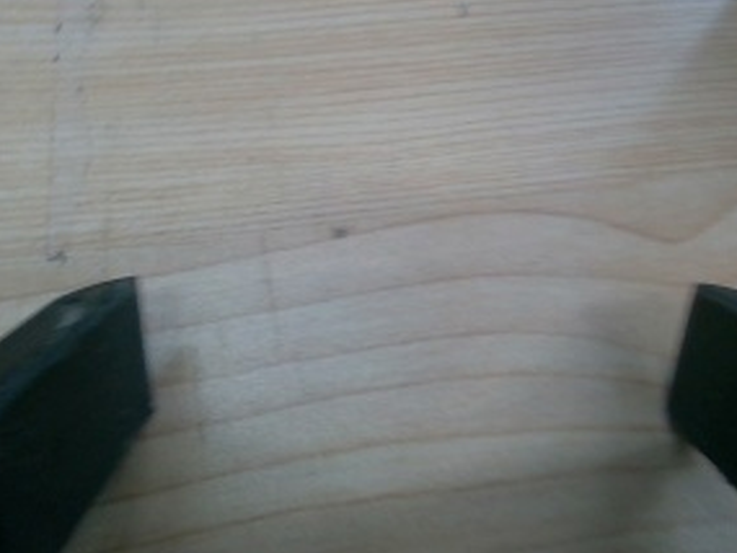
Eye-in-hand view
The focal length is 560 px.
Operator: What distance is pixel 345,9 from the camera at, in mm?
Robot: 141 mm.
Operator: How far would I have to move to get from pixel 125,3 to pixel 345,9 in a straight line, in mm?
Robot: 56 mm.
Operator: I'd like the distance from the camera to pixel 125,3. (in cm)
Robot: 14.1 cm.
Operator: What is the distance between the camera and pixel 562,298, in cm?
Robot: 10.7 cm.
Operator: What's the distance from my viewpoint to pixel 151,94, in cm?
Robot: 12.8 cm.
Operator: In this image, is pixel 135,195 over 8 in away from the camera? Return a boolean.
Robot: False
